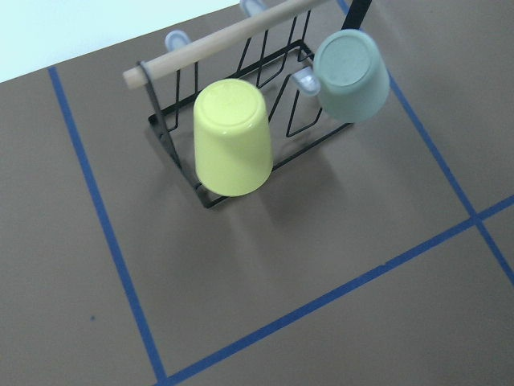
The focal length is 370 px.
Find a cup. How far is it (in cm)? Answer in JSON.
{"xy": [233, 138], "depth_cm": 31.0}
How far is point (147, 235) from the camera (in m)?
0.424
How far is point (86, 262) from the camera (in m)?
0.410
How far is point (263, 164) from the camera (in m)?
0.349
